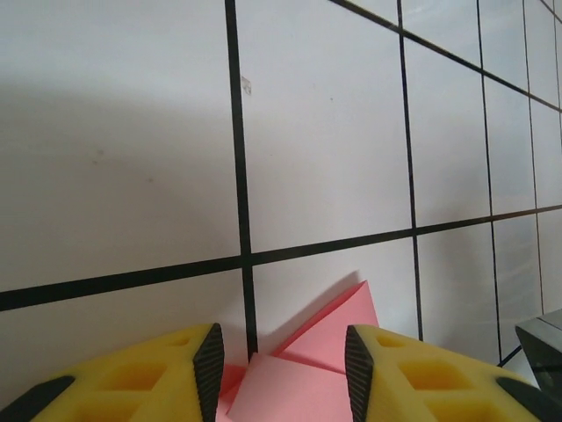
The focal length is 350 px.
The arm's lateral step to align the jaws with the paper at pixel 306,374 is 0.3 inches to the right.
In the eye-in-hand camera, the up/down gap between the gripper's aim and the paper at pixel 306,374 is 1.2 inches down.
The approach depth from the fingertips to the paper at pixel 306,374 is about 0.5 inches.
